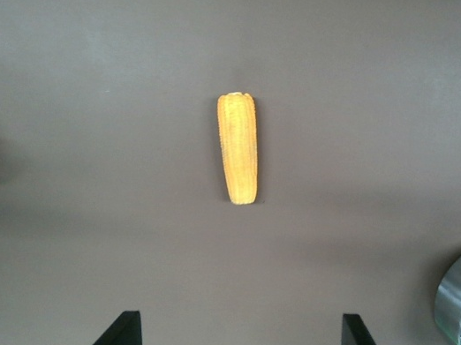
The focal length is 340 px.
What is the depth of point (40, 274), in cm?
54.7
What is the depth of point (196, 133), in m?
0.496
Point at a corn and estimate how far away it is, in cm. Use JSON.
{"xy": [236, 107], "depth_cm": 44.4}
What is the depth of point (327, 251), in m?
0.544
